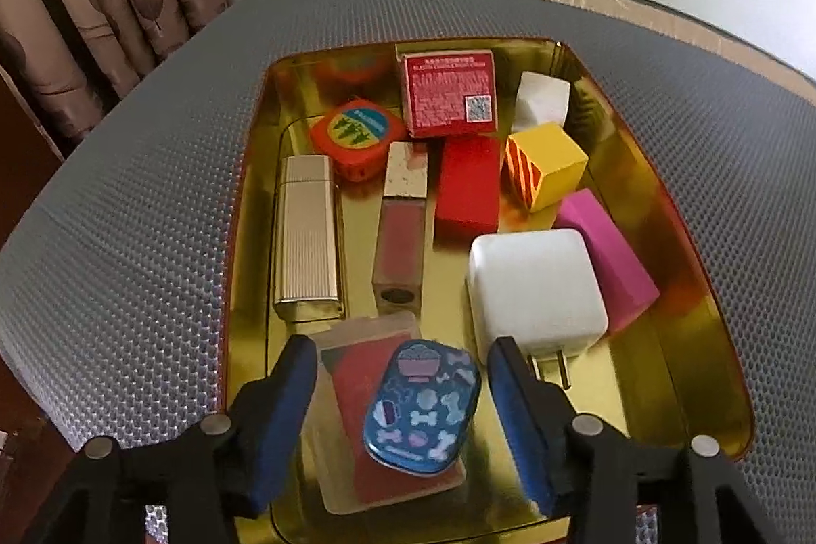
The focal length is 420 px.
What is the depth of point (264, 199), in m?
0.186
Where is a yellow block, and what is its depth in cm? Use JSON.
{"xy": [545, 164], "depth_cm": 18.7}
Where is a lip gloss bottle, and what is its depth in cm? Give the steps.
Position in the image: (402, 224)
Opposite edges: (378, 226), (425, 229)
Span in the image = √((425 - 378)² + (229 - 226)²) = 47 px
Actual span ≈ 2.1 cm
Distance from the camera = focal length · actual span / span in the image = 420 · 2.1 / 47 = 18.8 cm
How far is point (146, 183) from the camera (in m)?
0.244
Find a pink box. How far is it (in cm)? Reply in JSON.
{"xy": [628, 291], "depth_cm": 14.8}
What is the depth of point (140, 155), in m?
0.260
